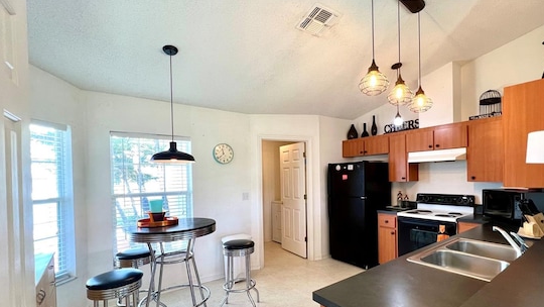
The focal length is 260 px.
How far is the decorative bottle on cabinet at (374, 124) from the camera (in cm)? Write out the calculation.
Endpoints: (374, 115), (374, 135)
Physical span ≈ 33.6 cm
Span in pixels = 135 − 115 = 20 px
Distance = focal length × physical span ÷ span in pixels = 260 × 33.6 ÷ 20 = 436.8 cm
